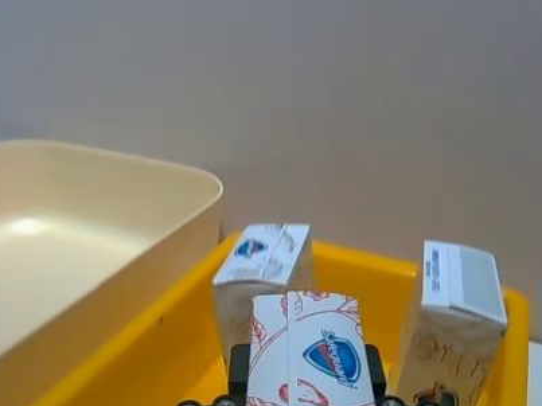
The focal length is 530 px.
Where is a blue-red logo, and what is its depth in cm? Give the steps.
Location: (331, 352)
Edges: (315, 344), (360, 371)
Span in the image = √((360 − 315)² + (371 − 344)²) = 52 px
True span ≈ 1.5 cm
Distance = focal length × true span / span in the image = 530 × 1.5 / 52 = 15.3 cm
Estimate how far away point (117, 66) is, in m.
0.413
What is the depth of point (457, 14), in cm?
30.1
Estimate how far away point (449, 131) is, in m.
0.332
